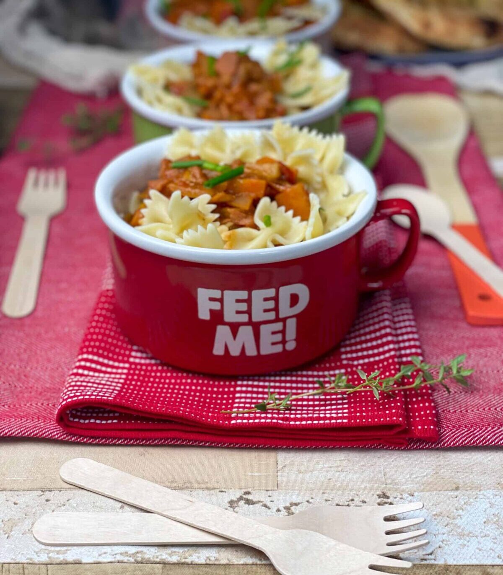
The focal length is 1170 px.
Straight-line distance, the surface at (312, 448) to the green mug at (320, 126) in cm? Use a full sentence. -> Measured in 3D, the distance from the surface at (312, 448) to the green mug at (320, 126) is 20.8 cm.
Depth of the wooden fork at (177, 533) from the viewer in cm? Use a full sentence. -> From where the picture was taken, the wooden fork at (177, 533) is about 47.1 cm away.
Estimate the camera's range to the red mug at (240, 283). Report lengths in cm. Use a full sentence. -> From the viewpoint of this photo, the red mug at (240, 283) is 51.1 cm away.
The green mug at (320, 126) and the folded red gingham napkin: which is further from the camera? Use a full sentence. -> Looking at the green mug at (320, 126) and the folded red gingham napkin, the one further back is the green mug.
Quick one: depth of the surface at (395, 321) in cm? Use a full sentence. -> Along the camera's viewing axis, the surface at (395, 321) is 57.8 cm out.
